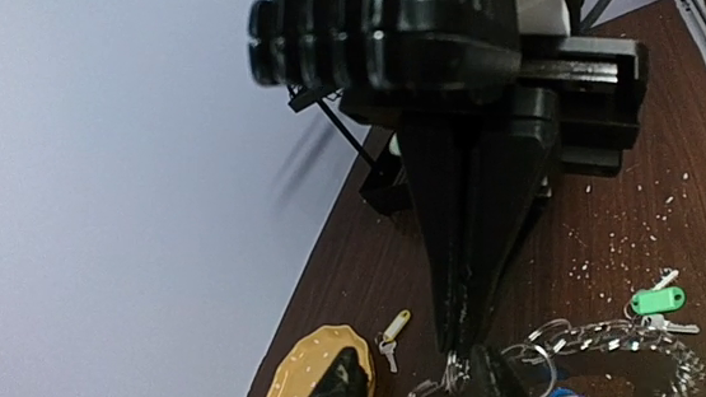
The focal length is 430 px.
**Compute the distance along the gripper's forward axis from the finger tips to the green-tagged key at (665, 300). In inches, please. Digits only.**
6.6

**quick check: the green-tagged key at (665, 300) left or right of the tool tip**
right

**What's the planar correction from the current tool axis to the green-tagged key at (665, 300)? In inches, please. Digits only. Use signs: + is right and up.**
8.5, -6.6

